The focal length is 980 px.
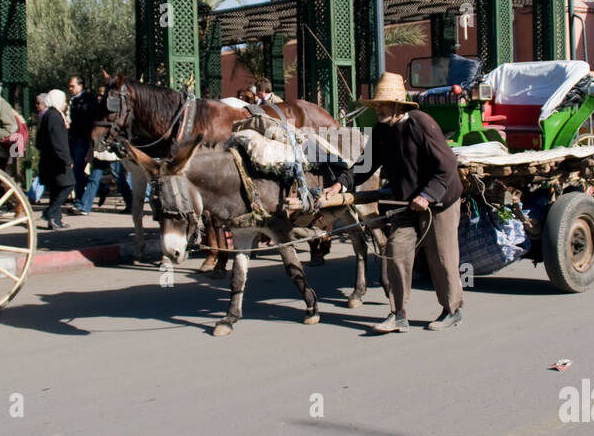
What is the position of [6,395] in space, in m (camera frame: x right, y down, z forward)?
(-1.83, 1.11, 6.24)

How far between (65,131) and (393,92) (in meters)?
6.45

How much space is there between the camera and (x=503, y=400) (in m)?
5.83

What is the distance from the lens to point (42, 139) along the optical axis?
1295 cm

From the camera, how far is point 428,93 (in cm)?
1193

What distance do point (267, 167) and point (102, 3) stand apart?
23657 mm

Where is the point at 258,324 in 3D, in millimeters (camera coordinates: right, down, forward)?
(-318, 882, 8174)

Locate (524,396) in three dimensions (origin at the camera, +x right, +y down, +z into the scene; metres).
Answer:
(1.37, 1.07, 5.90)

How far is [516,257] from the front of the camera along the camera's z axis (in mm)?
9204

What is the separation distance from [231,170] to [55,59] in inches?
866

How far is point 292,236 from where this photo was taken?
806 cm

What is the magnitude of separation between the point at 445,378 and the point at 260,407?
1.28m

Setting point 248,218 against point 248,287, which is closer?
point 248,218

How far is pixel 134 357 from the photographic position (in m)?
7.14

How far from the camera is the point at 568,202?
29.4 ft

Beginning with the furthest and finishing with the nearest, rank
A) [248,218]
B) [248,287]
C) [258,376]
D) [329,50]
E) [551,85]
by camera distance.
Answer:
[329,50] > [551,85] > [248,287] > [248,218] > [258,376]

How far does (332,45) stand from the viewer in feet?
56.8

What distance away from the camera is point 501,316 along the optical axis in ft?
26.9

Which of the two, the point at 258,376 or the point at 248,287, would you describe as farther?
the point at 248,287

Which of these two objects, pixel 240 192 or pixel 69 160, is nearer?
pixel 240 192

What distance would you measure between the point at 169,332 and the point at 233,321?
0.54m

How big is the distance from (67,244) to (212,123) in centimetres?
332

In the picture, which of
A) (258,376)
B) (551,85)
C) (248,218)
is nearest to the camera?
(258,376)
